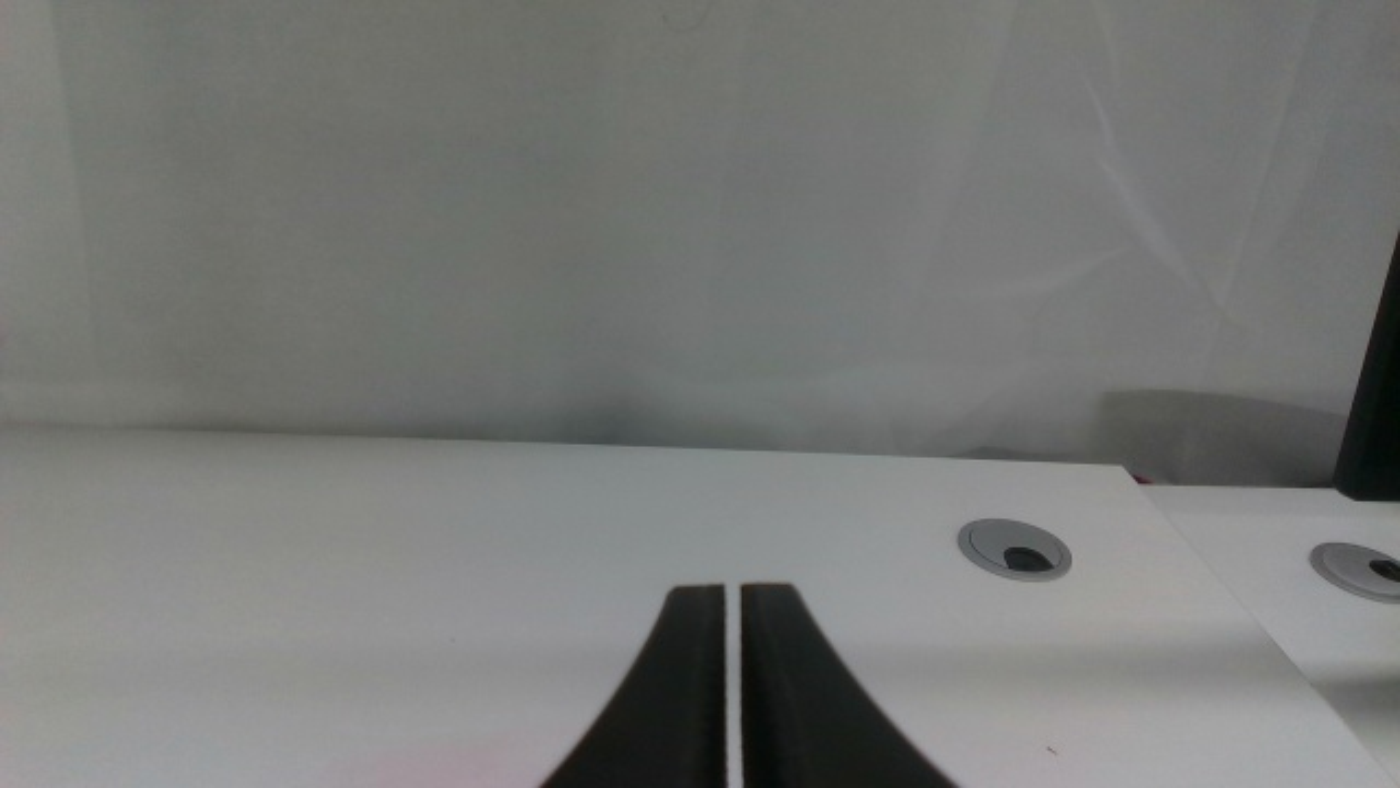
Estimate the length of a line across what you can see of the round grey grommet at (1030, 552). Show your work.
Physical size ≈ 5.7 cm
Edges: (960, 540), (1070, 559)
Size in the image = sqrt((1070 - 960)^2 + (559 - 540)^2) = 112 px
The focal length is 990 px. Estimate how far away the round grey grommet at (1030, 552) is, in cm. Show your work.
Distance = focal length * physical size / size in the image = 990 * 5.7 / 112 = 50.4 cm
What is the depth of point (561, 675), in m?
0.407
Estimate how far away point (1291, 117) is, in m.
0.597
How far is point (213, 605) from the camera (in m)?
0.436
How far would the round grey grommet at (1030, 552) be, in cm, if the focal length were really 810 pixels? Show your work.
Distance = focal length * physical size / size in the image = 810 * 5.7 / 112 = 41.2 cm
